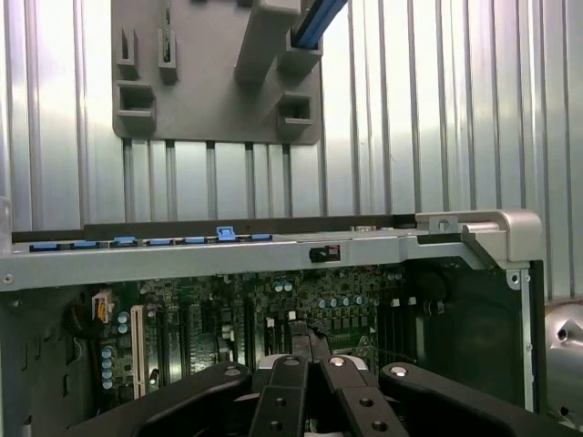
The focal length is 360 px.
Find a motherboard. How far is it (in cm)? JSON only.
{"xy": [168, 328], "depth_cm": 33.9}
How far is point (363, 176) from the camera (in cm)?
41.5
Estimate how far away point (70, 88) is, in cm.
33.9
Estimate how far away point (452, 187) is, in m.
0.445
